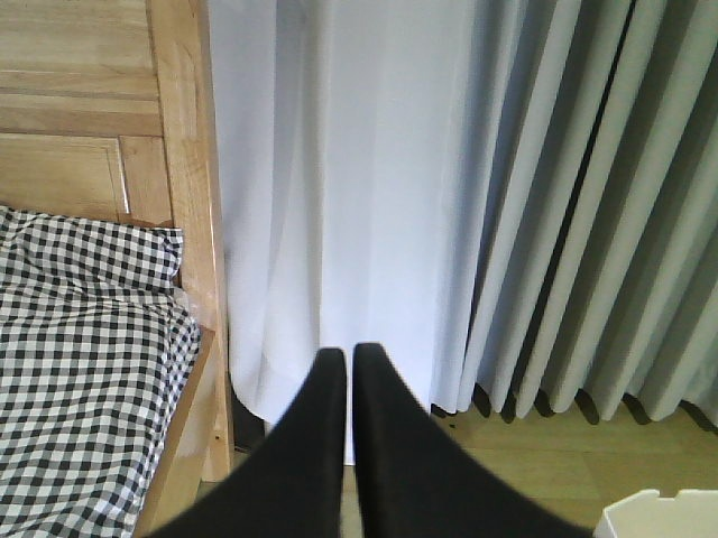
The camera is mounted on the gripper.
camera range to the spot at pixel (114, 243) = 86.0 centimetres
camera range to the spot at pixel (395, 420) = 8.7 centimetres
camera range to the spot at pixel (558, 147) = 105.7 centimetres
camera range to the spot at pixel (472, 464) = 7.4 centimetres
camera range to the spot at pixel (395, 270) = 101.1 centimetres
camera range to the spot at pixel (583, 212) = 107.5 centimetres
